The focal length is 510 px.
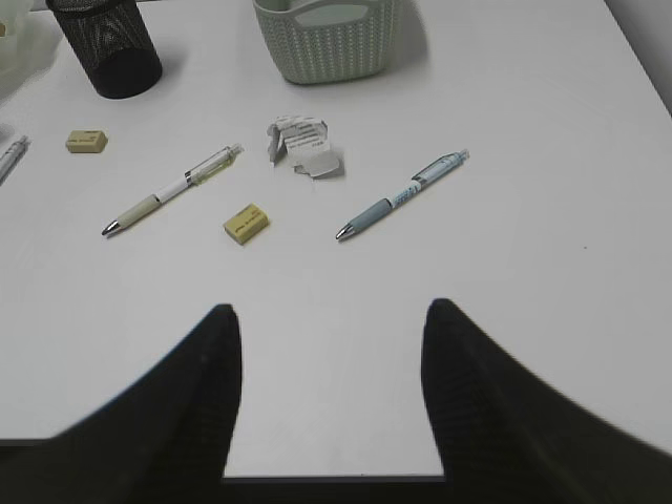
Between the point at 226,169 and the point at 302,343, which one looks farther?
the point at 226,169

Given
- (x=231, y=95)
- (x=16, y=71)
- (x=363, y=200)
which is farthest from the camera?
(x=16, y=71)

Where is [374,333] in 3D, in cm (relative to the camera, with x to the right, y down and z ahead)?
(2.5, 7.1, 36.1)

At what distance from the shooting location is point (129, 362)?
1.200ft

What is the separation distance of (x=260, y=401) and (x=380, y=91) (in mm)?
325

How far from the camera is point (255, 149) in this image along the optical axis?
1.600 ft

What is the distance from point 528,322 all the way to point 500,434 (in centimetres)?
30.3

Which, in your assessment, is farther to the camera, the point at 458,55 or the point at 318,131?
the point at 458,55

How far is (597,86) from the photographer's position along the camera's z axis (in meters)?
0.49

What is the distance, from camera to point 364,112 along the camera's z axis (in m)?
0.51

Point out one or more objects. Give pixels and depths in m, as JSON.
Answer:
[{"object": "paper", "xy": [302, 145], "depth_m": 0.451}]

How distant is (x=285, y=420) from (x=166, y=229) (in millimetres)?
197

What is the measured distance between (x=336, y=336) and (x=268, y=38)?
29.9 centimetres

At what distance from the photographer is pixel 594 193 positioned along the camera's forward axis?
1.361 feet

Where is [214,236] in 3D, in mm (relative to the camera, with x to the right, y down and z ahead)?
(-102, 4, 428)

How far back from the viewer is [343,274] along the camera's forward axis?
0.39 m

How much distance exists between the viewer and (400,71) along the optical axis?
536 mm

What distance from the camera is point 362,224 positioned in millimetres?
413
